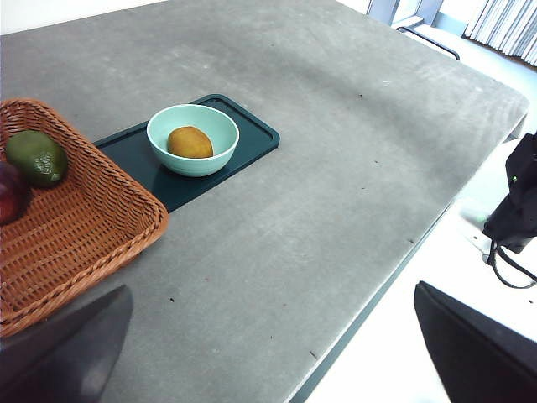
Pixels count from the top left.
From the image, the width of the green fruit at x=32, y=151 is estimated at 49 mm.
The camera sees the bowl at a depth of 561 mm.
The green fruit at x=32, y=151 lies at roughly 435 mm from the camera.
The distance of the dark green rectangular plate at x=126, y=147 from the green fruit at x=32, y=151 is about 137 mm.
